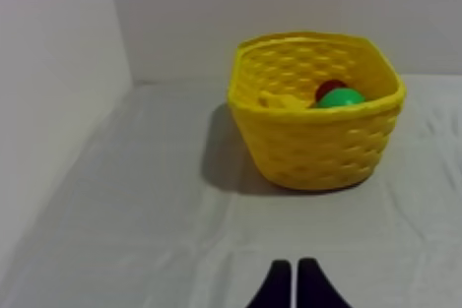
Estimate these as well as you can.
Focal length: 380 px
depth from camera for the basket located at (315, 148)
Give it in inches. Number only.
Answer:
14.2
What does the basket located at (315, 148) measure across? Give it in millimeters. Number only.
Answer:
165
